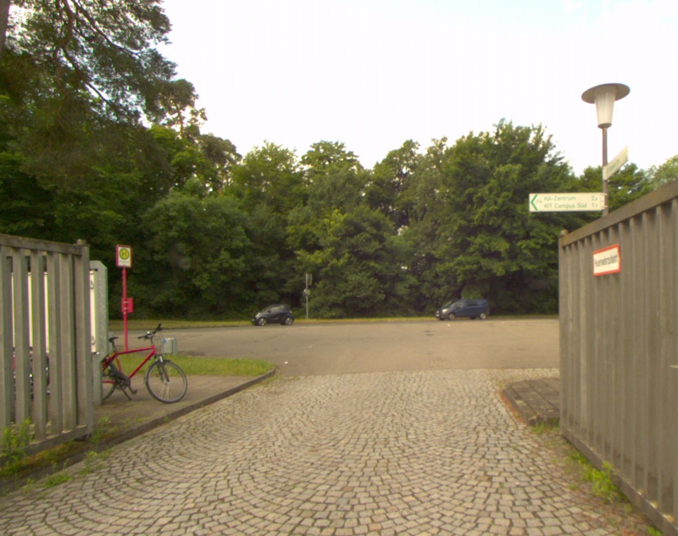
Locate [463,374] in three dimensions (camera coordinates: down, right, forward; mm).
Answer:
(2489, 2927, 10643)

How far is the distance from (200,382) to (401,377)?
14.5ft

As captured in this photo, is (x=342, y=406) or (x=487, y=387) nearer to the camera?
(x=342, y=406)

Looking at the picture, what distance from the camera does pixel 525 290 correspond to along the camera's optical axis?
4809 cm

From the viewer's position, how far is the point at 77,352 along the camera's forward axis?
572 cm

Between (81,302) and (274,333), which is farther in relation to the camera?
(274,333)

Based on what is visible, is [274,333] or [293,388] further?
[274,333]

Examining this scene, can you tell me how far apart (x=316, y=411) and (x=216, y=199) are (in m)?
35.5

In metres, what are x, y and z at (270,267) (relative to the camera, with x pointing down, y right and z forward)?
(0.03, -6.41, 48.72)

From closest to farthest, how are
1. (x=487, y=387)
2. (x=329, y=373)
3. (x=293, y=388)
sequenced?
(x=487, y=387) < (x=293, y=388) < (x=329, y=373)

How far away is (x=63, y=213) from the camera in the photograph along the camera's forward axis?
118ft

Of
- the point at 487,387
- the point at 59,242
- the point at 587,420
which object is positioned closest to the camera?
the point at 587,420

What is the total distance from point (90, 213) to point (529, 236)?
3765cm

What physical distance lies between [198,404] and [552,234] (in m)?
40.1

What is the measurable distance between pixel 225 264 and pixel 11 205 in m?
13.7

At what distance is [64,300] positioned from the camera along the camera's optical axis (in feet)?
18.7

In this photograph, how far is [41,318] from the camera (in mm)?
5654

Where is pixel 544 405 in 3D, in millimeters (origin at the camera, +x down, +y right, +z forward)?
(1982, 2979, 6376)

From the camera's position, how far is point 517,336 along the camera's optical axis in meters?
21.7

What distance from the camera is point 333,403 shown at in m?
8.38

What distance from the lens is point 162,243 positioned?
41.2m

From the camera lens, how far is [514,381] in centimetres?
934

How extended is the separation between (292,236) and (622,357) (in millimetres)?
43850
